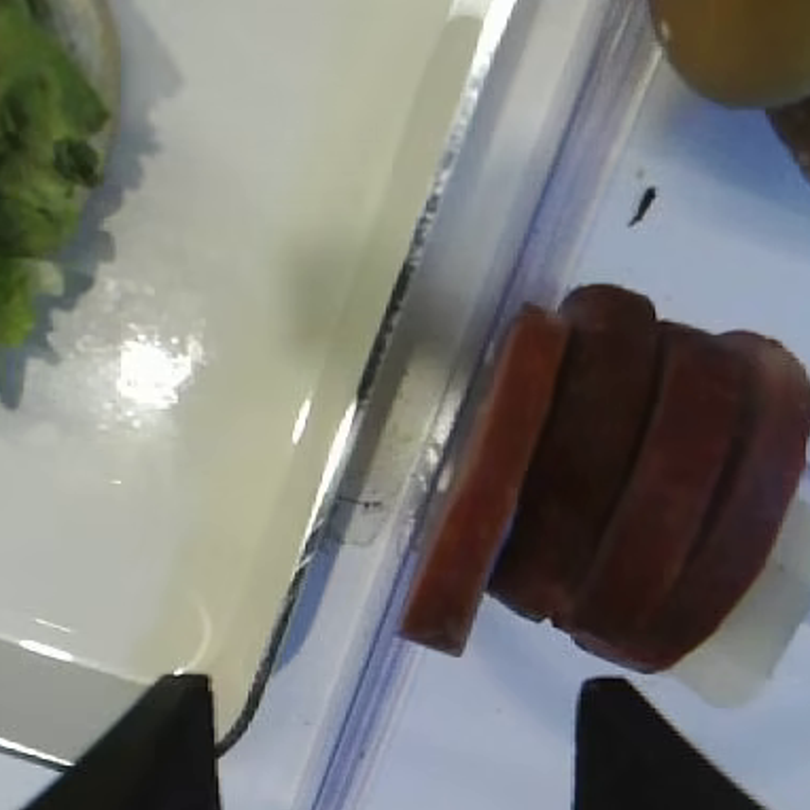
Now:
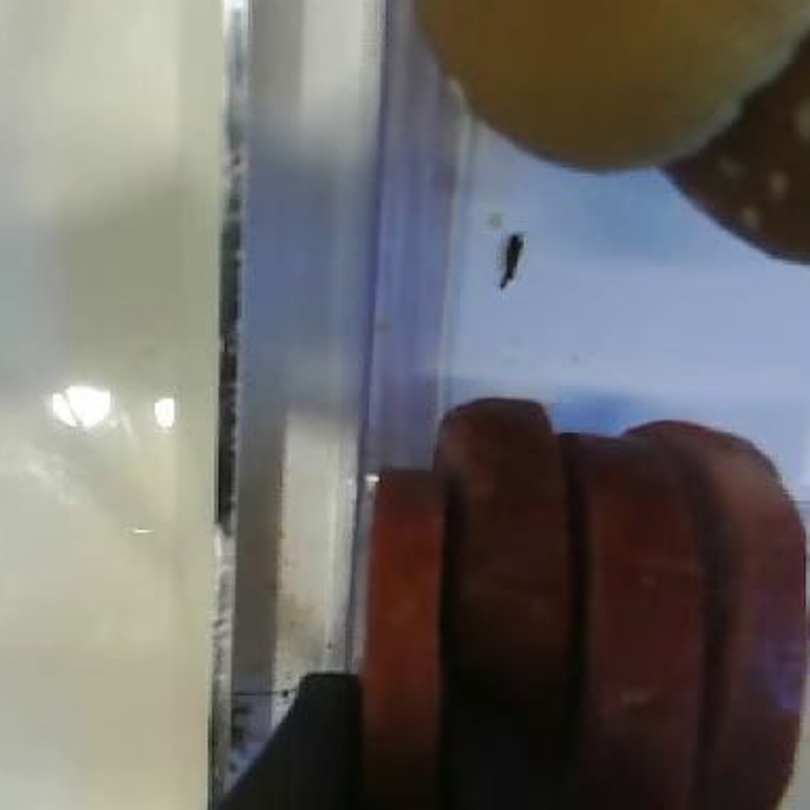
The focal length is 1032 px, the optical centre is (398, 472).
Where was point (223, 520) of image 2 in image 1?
[388, 320]
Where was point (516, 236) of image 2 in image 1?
[652, 189]
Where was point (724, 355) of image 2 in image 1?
[781, 327]
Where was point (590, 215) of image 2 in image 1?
[712, 188]
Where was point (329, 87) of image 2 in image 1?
[551, 39]
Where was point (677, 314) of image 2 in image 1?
[755, 285]
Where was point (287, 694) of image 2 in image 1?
[368, 505]
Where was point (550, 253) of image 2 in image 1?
[674, 209]
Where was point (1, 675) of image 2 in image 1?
[162, 419]
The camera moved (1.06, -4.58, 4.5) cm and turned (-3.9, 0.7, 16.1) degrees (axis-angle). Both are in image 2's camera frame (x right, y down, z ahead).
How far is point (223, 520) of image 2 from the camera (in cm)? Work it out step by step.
Match in image 1: (388, 320)
Lens distortion: small
Corrected for the turn = (388, 320) rotated by (3.9, -0.7, -16.1) degrees = (323, 259)
Disparity in y = 259 - 520 = -261 px
Pixels from centre = 259 - 472 = -213 px
Depth = (focal length * move down - pixels from centre * move ahead) / disparity = (1032 * (-4.58) - (-213) * 4.5) / (-261) = (-4726.56 - (-958.5)) / (-261) = -3768.06 / (-261) = 14.4 cm
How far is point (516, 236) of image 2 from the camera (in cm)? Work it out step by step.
Match in image 1: (652, 189)
Lens distortion: small
Corrected for the turn = (652, 189) rotated by (3.9, -0.7, -16.1) degrees = (545, 54)
Disparity in y = 54 - 236 = -182 px
Pixels from centre = 54 - 472 = -418 px
Depth = (focal length * move down - pixels from centre * move ahead) / disparity = (1032 * (-4.58) - (-418) * 4.5) / (-182) = (-4726.56 - (-1881)) / (-182) = -2845.56 / (-182) = 15.6 cm
